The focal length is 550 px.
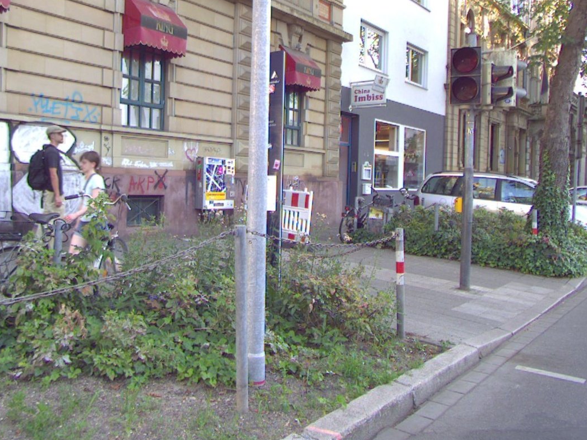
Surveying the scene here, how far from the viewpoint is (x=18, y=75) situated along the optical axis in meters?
7.83

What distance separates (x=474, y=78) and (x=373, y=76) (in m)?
8.43

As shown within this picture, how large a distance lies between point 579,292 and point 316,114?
8.27 m

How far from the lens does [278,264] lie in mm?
6017

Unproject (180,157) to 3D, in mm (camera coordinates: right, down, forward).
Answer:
(-2295, -1206, 10927)

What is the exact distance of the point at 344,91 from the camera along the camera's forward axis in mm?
16308

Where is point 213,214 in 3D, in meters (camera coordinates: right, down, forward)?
(-0.77, -0.05, 5.22)

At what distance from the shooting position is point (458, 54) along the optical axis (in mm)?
7698

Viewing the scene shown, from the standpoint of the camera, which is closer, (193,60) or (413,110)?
(193,60)

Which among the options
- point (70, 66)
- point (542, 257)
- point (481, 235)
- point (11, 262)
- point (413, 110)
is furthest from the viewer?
point (413, 110)

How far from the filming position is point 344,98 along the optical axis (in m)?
16.3

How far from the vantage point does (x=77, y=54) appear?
8730mm

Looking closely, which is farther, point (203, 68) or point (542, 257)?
point (203, 68)

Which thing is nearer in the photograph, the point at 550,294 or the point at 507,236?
the point at 550,294

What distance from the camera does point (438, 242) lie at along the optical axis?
1062 cm

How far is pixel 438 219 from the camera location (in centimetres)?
1102

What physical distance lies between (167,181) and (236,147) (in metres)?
2.23

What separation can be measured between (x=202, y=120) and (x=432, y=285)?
583 centimetres

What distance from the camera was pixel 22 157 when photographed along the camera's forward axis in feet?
22.6

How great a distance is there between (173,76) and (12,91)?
343 centimetres

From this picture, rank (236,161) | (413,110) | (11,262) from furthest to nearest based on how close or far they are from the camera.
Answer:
(413,110)
(236,161)
(11,262)

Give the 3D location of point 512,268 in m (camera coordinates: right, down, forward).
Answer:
(3.54, 0.74, 9.71)

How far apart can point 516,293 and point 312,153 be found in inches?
312
